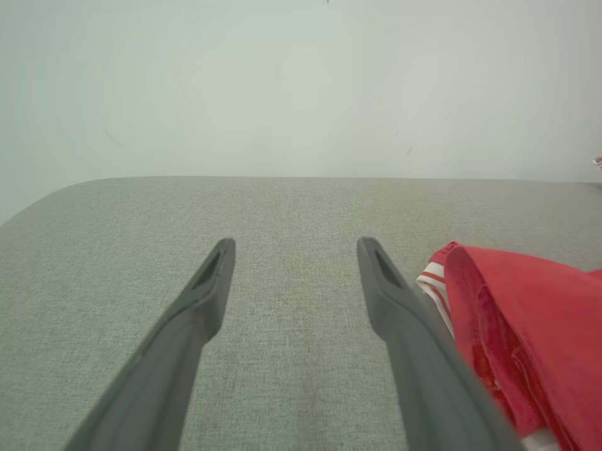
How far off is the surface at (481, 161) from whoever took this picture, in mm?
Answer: 670 millimetres.
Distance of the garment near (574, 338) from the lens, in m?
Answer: 0.174 metres.
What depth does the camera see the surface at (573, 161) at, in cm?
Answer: 68.1 centimetres.
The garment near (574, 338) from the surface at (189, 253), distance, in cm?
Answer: 29.4 centimetres.
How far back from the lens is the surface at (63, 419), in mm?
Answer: 164 millimetres.
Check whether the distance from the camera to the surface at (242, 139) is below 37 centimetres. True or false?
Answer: False.
